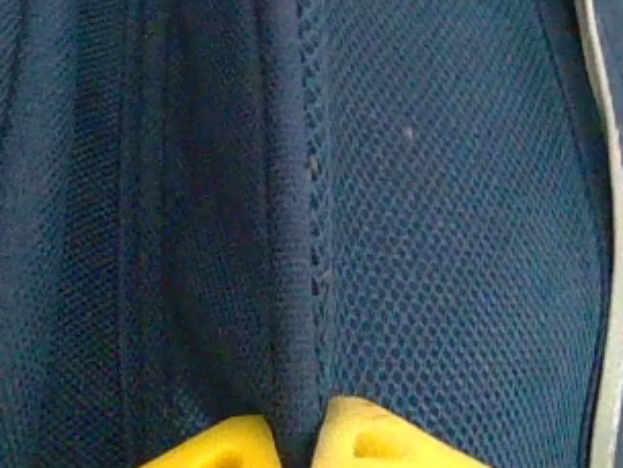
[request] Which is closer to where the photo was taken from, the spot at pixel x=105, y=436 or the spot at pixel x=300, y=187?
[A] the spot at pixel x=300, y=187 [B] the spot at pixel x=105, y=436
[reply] A
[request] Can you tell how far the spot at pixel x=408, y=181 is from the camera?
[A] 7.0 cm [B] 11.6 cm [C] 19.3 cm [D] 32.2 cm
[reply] B
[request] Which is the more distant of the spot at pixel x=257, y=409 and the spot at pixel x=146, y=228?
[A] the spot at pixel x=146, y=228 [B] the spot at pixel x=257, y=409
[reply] A
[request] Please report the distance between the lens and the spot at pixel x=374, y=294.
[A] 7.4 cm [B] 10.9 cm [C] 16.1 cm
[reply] B
